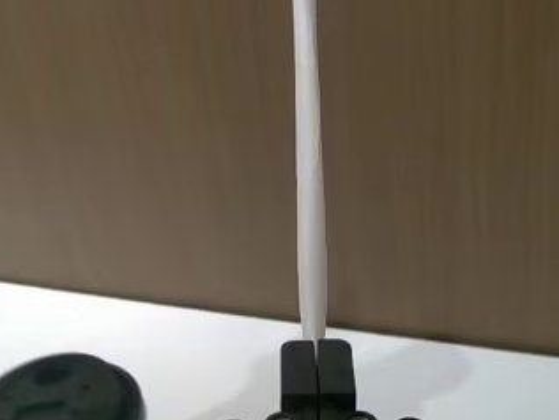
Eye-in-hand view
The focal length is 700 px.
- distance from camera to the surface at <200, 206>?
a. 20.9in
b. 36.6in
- a
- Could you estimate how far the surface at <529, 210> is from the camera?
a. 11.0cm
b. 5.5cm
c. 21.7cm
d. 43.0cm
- d
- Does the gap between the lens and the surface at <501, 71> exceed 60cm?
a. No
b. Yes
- a
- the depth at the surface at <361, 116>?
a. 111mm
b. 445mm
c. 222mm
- b
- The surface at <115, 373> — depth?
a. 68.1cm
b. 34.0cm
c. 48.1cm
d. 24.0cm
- b
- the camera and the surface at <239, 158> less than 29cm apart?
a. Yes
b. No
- b
